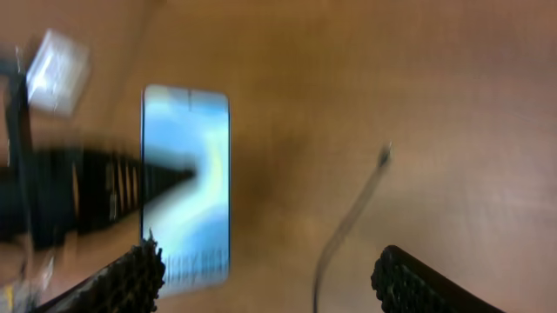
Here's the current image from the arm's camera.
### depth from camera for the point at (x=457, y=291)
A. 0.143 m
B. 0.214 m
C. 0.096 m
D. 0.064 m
D

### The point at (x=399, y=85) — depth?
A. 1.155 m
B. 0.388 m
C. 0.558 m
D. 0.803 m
B

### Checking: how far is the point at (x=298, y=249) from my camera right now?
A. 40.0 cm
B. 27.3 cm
A

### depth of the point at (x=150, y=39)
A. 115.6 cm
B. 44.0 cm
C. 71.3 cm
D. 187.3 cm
C

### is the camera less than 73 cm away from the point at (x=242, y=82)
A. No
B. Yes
B

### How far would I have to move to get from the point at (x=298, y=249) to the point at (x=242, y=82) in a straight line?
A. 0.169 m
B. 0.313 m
B

